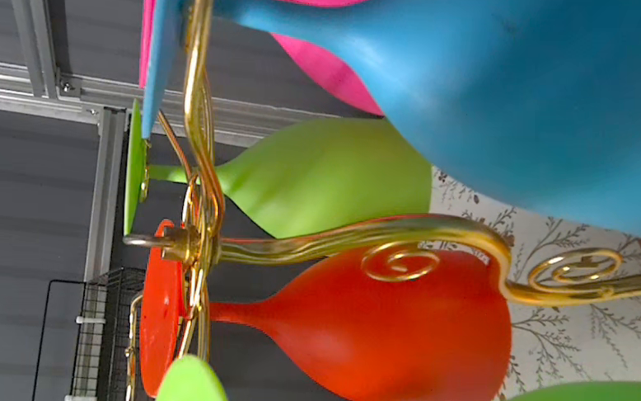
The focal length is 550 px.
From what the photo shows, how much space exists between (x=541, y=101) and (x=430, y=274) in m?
0.125

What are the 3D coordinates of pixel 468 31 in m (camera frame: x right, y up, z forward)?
(0.036, 0.040, 0.155)

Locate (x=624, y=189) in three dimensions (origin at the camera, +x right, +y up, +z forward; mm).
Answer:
(83, 2, 174)

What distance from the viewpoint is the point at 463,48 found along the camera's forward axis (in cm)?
15.6

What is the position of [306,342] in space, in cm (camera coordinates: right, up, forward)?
(-0.9, -6.2, 26.0)

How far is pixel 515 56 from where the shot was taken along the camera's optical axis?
0.154m

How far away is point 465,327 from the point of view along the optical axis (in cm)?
27.2

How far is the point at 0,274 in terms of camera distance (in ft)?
2.105

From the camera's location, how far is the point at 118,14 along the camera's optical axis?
0.582 meters

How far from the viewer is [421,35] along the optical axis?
0.519ft

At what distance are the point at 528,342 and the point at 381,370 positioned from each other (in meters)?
0.283

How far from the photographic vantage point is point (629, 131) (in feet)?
0.532

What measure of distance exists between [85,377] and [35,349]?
0.241 feet

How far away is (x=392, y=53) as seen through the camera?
6.35 inches

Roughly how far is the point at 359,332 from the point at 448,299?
44mm

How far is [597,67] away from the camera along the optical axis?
155 millimetres
